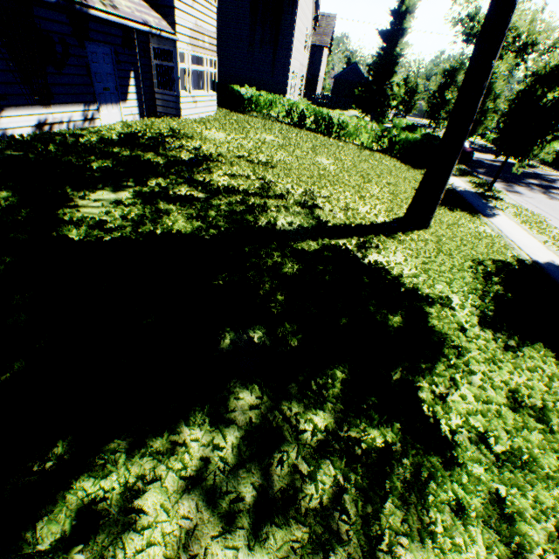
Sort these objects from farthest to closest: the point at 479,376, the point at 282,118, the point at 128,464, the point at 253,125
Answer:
the point at 282,118
the point at 253,125
the point at 479,376
the point at 128,464

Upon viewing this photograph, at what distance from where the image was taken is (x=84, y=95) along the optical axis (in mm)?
8742

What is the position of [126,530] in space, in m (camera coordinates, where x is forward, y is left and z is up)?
(1.88, 1.03, -1.69)

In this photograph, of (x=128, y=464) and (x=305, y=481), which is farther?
(x=305, y=481)

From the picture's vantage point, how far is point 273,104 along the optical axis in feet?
62.8

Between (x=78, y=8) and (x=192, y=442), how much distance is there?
9.58 m

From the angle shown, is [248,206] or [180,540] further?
[248,206]

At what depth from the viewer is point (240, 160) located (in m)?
9.51

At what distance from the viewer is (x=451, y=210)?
1148 centimetres

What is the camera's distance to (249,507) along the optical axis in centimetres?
217

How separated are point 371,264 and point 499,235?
7.53 meters

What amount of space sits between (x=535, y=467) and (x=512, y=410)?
789 mm

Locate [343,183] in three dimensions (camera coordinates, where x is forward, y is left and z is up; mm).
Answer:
(10656, -2448, 3646)

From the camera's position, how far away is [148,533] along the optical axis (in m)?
1.90

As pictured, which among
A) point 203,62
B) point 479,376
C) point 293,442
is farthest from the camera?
point 203,62

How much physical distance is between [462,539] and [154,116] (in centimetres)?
1533

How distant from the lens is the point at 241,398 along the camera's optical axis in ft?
9.10

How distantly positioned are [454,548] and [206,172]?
8229 mm

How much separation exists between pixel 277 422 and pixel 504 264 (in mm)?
8479

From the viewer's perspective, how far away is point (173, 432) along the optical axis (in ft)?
7.77

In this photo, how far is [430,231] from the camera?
8.70m

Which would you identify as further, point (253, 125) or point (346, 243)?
point (253, 125)

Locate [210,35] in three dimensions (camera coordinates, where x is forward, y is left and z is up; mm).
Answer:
(13242, 3248, 11566)
